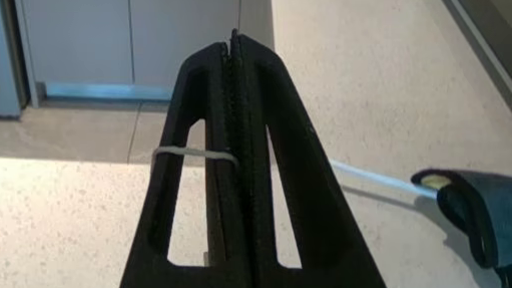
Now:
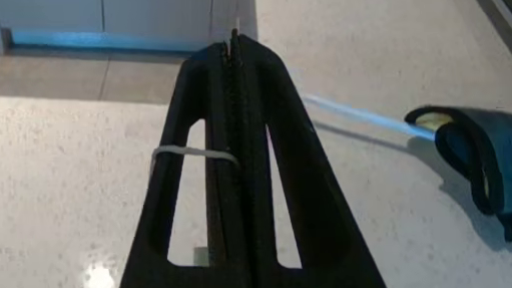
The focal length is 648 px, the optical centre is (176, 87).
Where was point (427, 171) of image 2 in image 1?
[432, 227]
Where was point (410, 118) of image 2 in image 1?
[415, 179]
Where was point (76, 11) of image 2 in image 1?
[107, 65]
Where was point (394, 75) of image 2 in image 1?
[403, 137]
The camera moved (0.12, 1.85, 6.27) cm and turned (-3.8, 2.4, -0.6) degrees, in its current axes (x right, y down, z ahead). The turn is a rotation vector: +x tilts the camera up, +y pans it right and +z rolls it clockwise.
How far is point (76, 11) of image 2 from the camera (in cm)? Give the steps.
In image 1: (107, 65)
Lens distortion: small
With the camera's turn undone = (107, 65) rotated by (3.8, -2.4, 0.6) degrees = (79, 21)
Shift in y = 21 - 11 = 10 px
Pixels from centre = 21 - 87 = -66 px
Depth = (focal length · move down - pixels from centre · move ahead) / shift = (648 · 1.85 - (-66) · 6.27) / 10 = (1198.8 - (-413.82)) / 10 = 1612.62 / 10 = 161.3 cm
